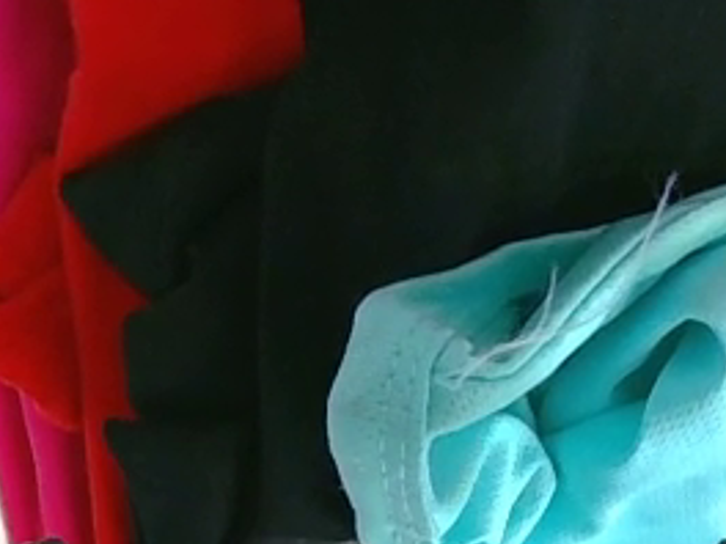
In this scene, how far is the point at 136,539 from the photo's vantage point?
215 millimetres

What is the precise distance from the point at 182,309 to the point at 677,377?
81 mm

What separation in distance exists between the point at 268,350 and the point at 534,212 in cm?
4.8

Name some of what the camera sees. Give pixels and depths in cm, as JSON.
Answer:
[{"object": "mint shirt", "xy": [724, 476], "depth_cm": 18.5}, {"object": "black shirt", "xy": [614, 9], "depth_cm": 15.6}, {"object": "red shirt", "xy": [160, 64], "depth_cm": 17.4}]

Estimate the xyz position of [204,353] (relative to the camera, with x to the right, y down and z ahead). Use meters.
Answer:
(-0.026, 0.013, 0.177)

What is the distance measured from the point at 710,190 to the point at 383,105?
8.3cm

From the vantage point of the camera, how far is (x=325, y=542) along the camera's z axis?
0.19m

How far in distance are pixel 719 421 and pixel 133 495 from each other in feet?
0.34

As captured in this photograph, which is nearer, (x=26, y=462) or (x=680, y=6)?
(x=680, y=6)

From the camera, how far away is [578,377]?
182mm

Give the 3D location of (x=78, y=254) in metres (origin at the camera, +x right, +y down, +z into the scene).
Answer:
(-0.050, -0.003, 0.196)

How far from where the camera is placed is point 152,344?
7.09 inches

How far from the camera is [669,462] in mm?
177

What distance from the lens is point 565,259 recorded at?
0.18 m

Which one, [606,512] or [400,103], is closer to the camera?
[400,103]

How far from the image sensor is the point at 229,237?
169 mm

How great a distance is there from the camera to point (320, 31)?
0.16m

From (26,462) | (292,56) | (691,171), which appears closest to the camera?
(292,56)
